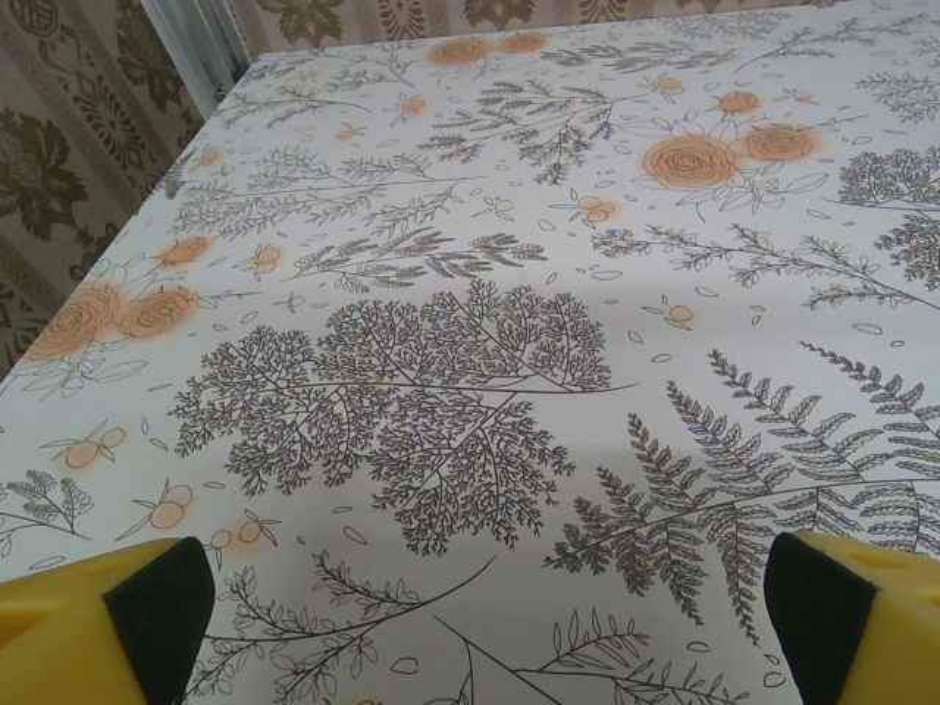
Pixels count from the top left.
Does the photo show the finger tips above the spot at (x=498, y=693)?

yes

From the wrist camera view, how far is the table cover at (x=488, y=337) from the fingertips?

around 122 mm

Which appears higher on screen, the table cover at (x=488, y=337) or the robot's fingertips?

the table cover at (x=488, y=337)

